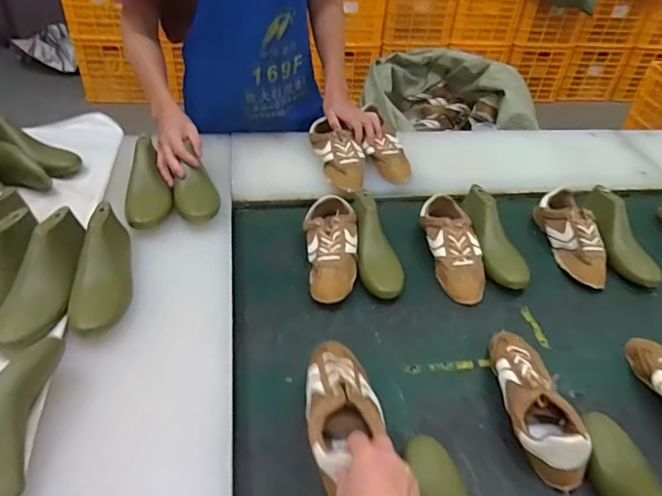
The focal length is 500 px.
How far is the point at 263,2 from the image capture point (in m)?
1.01

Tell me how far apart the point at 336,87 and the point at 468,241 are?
20.10 inches

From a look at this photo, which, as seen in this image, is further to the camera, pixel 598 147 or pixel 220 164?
pixel 598 147

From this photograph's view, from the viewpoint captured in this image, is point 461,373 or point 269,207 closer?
point 461,373

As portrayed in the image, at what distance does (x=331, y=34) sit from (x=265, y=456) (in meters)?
0.92

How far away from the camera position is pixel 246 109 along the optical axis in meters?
1.15

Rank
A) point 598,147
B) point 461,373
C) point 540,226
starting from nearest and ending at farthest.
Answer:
point 461,373 → point 540,226 → point 598,147

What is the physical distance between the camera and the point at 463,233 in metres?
0.94

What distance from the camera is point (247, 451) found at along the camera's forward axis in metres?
0.66

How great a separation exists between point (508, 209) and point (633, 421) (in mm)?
520

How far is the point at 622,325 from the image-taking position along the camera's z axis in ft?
2.93

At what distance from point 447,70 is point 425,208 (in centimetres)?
98.5

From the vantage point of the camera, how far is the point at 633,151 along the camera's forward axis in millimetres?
1264

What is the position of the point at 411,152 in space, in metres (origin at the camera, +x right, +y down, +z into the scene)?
(0.202, -0.238, 1.259)

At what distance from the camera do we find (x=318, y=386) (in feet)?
2.08

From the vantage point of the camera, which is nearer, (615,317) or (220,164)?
(615,317)

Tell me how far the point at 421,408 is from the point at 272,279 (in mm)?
336

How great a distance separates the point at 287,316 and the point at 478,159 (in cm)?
67.6

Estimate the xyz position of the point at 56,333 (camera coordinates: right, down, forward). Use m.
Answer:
(-0.389, 0.122, 0.713)

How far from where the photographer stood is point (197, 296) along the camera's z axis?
2.636 ft

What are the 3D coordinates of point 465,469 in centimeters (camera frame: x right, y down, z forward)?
(17.5, 28.9, 65.5)

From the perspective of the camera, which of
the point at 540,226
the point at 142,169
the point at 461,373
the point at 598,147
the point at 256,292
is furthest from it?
the point at 598,147

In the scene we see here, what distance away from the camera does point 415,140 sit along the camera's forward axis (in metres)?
1.30
